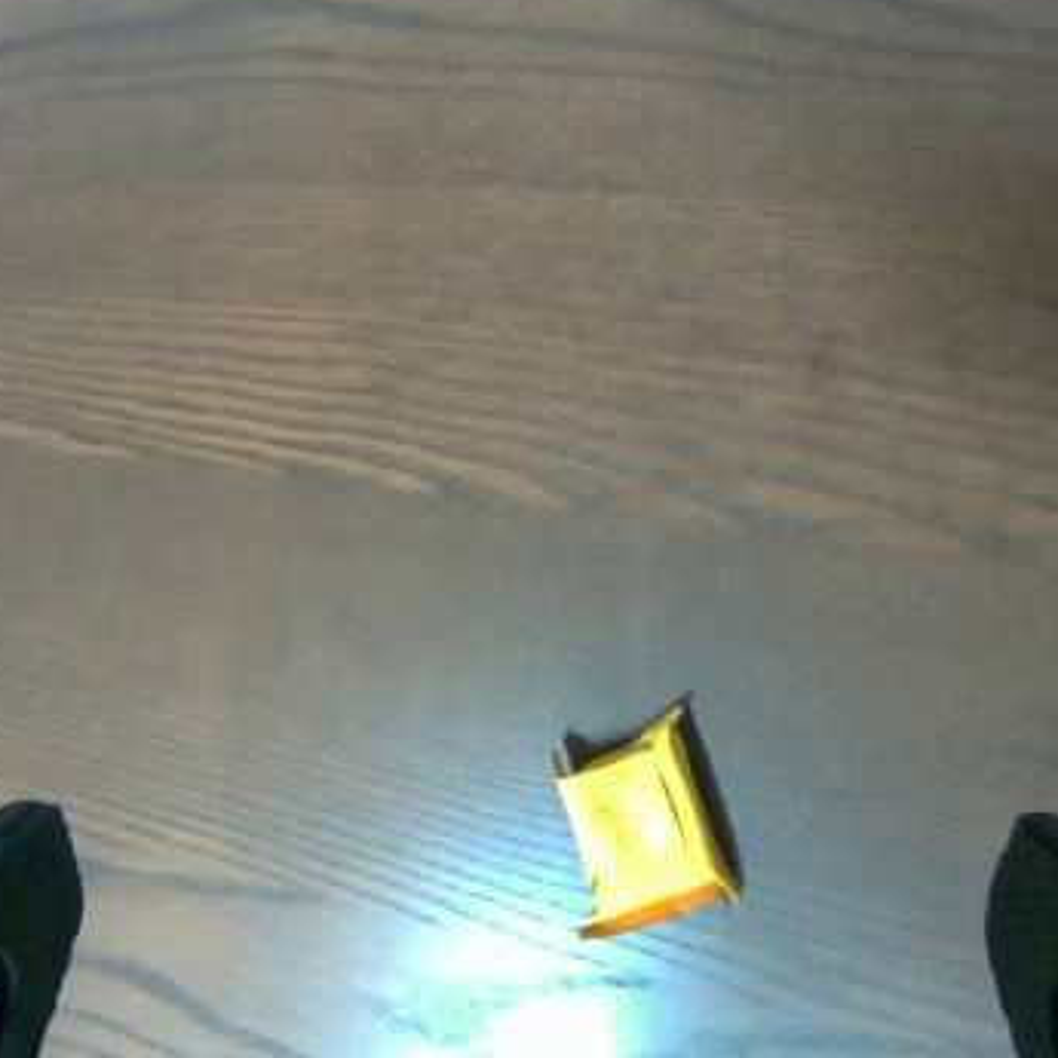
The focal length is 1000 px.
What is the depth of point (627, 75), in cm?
44.7
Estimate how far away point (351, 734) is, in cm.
43.7
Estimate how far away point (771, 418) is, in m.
0.41
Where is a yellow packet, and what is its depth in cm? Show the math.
Pixel: (651, 857)
Edge pixels: (615, 752), (661, 921)
Apparent size = sqrt((661 - 615)^2 + (921 - 752)^2) = 175 px
Actual size: about 6.4 cm
Distance from the camera = focal length * actual size / apparent size = 1000 * 6.4 / 175 = 36.6 cm
